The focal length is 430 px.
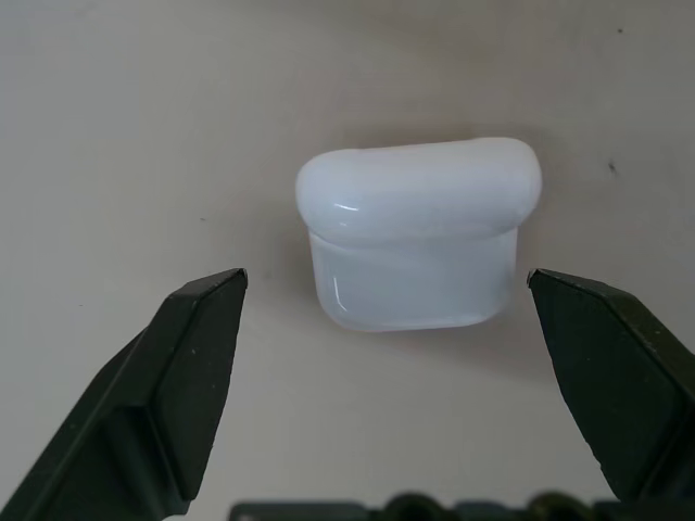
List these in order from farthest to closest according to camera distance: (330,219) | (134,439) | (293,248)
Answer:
(293,248)
(330,219)
(134,439)

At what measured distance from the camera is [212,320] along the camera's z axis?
0.256 feet

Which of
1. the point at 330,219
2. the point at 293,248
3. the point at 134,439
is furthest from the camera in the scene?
the point at 293,248

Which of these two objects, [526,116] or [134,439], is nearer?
[134,439]

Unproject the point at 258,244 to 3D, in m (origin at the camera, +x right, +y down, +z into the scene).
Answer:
(-0.023, -0.005, 0.108)

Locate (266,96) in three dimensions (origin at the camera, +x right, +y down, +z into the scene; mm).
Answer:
(-19, -39, 98)

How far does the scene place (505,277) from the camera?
9.9 centimetres

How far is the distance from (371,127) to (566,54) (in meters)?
0.045

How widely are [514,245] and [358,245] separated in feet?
0.119

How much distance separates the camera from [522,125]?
0.318 feet

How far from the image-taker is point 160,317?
71 millimetres

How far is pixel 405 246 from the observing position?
0.319ft

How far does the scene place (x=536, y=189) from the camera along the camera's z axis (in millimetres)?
82

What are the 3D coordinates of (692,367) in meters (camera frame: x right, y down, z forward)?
(0.051, 0.016, 0.062)

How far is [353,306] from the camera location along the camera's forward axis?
0.339 ft

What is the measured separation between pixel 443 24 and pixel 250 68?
4.4 centimetres

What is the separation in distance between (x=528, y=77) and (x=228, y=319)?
0.084 m

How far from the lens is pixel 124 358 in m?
0.065

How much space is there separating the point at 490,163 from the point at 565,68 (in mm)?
35

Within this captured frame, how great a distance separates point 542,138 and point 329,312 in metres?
0.064

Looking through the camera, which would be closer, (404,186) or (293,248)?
(404,186)

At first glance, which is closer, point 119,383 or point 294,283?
point 119,383

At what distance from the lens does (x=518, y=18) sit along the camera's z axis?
90 millimetres
